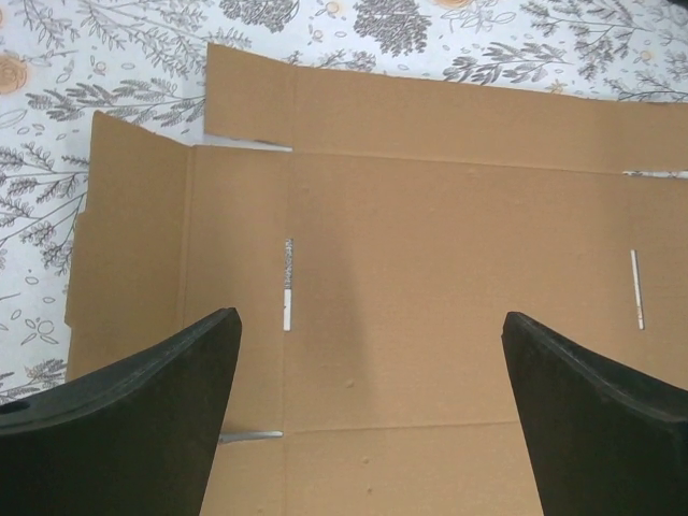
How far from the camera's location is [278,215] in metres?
0.307

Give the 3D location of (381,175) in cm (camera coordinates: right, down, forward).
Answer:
(2.6, -5.7, 32.0)

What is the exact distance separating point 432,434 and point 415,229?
135mm

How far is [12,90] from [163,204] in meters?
0.123

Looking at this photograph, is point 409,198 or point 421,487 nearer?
point 421,487

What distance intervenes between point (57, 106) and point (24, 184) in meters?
0.054

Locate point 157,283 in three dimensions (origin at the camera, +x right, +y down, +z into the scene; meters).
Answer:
(-0.109, 0.015, 0.280)

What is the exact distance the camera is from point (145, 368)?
100mm

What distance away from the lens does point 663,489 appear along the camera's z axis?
2.50 inches

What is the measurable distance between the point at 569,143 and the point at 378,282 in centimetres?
18.6

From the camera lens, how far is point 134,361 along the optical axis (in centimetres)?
10.3

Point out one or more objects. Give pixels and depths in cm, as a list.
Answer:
- flat sheet (440, 215): 31.9 cm

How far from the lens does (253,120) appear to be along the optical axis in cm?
31.3

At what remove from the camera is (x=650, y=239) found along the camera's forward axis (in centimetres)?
33.5

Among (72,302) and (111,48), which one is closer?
(72,302)

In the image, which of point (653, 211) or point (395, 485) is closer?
point (395, 485)

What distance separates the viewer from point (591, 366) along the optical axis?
94 mm

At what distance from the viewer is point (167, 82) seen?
1.040 feet
